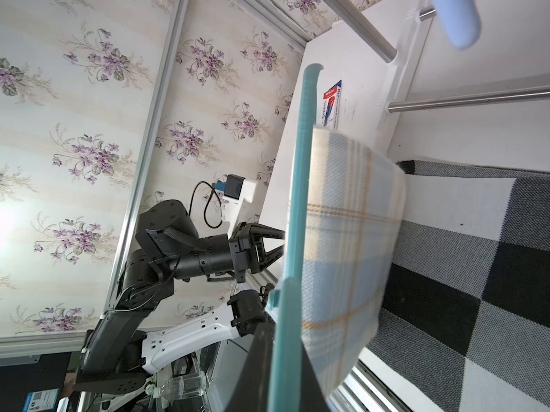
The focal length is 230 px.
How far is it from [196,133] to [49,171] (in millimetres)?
367

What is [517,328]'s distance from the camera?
267 mm

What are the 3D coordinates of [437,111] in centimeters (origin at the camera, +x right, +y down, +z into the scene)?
(27.1, -14.8, 38.6)

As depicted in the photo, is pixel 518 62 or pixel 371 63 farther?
pixel 371 63

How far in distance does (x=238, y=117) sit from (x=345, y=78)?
34.9 centimetres

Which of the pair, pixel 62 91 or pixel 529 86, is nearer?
pixel 529 86

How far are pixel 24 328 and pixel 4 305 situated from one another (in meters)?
0.07

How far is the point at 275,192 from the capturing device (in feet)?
2.46

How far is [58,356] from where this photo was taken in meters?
0.68

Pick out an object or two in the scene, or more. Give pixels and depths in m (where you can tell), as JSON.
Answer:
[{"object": "scarf", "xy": [350, 231], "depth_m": 0.209}, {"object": "hanger", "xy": [300, 214]}]

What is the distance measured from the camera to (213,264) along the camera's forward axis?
347 mm

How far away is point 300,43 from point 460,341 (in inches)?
33.71

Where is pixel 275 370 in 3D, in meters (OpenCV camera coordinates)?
(0.000, 0.042, 0.064)

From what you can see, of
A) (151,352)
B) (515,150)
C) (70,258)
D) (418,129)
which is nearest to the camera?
(515,150)

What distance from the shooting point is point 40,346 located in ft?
1.98

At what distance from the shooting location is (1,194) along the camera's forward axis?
52.5 centimetres

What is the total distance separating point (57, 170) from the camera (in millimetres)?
566

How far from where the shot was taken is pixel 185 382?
88.8cm
